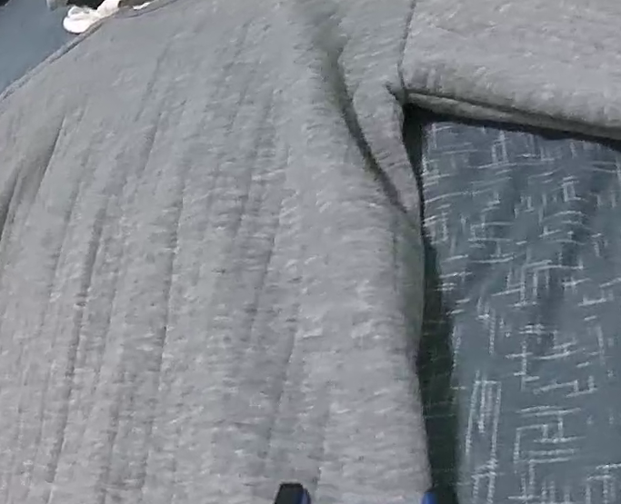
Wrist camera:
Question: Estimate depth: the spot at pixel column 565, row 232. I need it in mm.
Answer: 189 mm or so.

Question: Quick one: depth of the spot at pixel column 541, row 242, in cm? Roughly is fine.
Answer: 19 cm.

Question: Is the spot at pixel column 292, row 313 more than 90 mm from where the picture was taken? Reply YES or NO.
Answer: YES

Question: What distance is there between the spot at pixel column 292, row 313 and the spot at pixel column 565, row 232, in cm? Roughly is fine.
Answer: Close to 11 cm.

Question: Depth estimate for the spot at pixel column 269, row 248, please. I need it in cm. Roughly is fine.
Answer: I'd say 23 cm.

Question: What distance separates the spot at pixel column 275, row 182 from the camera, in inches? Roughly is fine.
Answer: Somewhere near 10 in.

